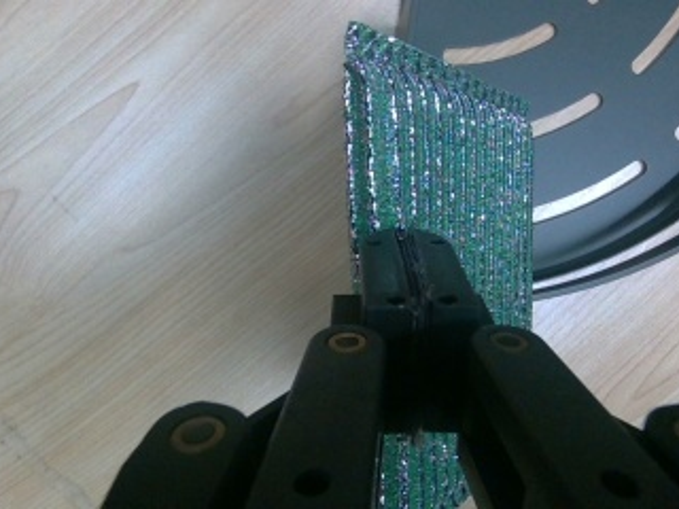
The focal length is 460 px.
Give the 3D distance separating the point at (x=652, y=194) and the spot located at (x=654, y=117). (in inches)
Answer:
1.5
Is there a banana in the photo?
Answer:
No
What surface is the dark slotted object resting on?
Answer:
A light wood-grain surface
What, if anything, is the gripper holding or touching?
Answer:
The gripper appears to be holding a sparkly green and silver ribbed scouring pad.
